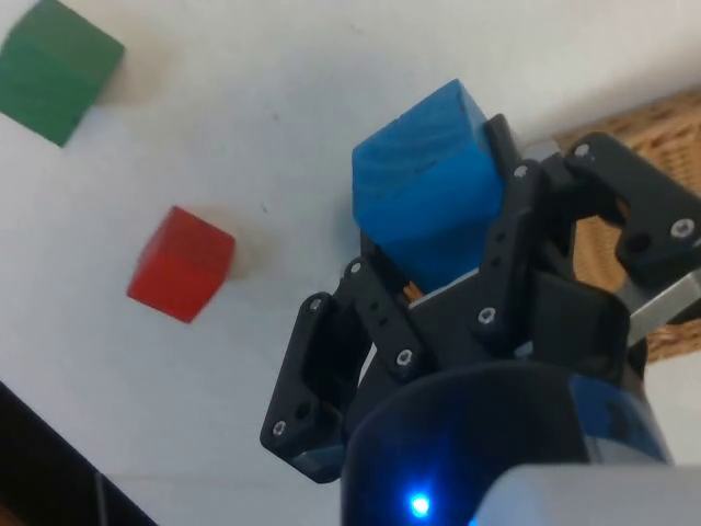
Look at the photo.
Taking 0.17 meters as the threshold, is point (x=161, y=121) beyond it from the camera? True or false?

true

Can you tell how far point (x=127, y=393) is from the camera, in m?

0.586 meters

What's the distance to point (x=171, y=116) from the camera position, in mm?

412 millimeters

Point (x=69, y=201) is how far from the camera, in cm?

45.4 centimeters

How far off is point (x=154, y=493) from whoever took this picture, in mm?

691 millimeters

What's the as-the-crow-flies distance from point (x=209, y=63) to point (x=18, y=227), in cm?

19.2 centimeters

